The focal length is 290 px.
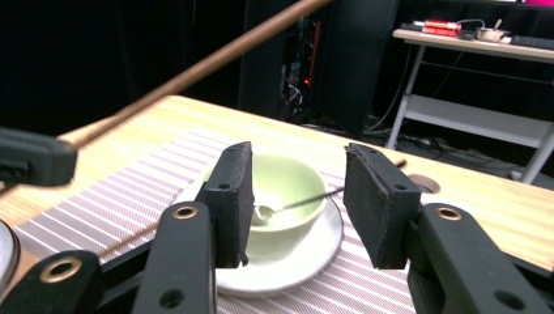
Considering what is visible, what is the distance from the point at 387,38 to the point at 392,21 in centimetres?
7.7

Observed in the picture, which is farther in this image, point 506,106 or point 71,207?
point 506,106

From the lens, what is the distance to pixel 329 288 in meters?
0.26

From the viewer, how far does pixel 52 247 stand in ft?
0.91

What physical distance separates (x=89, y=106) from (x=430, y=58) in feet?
5.82

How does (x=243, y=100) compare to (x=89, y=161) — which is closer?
(x=89, y=161)

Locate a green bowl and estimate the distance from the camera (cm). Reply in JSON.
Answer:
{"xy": [288, 179], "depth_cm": 31.4}

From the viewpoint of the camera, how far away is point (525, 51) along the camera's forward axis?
3.558 feet

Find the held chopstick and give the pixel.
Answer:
[196, 69]

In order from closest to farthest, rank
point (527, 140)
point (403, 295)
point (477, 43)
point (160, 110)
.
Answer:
point (403, 295) → point (160, 110) → point (477, 43) → point (527, 140)

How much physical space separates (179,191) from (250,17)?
3.896 feet

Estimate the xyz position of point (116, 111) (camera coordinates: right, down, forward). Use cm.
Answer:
(-71.4, -20.3, 126.8)

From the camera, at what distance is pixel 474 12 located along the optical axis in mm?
1508

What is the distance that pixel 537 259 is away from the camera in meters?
0.31

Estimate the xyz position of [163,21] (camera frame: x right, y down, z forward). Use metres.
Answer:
(-0.518, -0.626, 1.305)

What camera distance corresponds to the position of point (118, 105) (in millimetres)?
1261

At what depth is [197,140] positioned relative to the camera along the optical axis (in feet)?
1.58

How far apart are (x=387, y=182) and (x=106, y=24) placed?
4.413ft

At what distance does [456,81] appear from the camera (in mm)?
1662
